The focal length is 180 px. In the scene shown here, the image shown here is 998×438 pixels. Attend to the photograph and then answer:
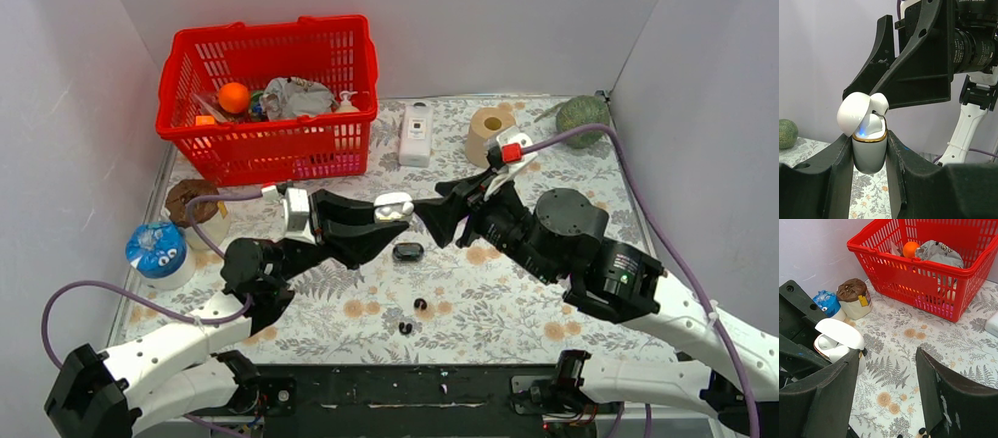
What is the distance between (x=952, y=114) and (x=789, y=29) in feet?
2.458

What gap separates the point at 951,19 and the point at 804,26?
70.3 centimetres

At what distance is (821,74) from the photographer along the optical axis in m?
0.746

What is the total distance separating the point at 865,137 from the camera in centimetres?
10.5

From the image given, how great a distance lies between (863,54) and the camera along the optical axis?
2.284 ft

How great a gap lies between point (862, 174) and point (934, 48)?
567 millimetres

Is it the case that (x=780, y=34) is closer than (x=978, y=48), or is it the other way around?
(x=978, y=48)

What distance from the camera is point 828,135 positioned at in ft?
2.770

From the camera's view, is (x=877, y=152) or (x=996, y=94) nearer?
(x=877, y=152)

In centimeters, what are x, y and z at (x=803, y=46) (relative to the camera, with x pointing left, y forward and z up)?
(35.5, 71.6, 26.2)

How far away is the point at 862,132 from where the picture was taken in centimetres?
10.6

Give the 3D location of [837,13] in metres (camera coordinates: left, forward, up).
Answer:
(0.192, 0.658, 0.360)

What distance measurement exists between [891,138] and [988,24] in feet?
0.702

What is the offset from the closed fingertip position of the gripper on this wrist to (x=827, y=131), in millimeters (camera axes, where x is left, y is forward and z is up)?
(280, 688, -85)

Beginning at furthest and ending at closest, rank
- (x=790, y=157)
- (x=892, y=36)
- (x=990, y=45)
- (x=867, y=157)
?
(x=790, y=157)
(x=990, y=45)
(x=892, y=36)
(x=867, y=157)

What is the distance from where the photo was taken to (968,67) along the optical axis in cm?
24.2

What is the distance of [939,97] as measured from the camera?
17.5 centimetres

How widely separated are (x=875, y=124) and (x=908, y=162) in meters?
0.036

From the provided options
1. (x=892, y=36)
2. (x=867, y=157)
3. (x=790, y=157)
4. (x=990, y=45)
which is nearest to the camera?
(x=867, y=157)

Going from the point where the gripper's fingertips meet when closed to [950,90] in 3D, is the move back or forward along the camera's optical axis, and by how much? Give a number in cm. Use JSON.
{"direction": "forward", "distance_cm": 2.6}

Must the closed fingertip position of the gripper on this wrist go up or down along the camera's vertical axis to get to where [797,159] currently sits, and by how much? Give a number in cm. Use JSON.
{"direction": "down", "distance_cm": 17.5}

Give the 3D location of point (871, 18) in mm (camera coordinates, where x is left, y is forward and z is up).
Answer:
(63, 651, 331)

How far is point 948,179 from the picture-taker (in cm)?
3.4

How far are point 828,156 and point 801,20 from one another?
30.52 inches

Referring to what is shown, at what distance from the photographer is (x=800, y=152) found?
70.4 centimetres

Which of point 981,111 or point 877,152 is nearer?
point 877,152

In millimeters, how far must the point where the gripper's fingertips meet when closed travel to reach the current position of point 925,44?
94
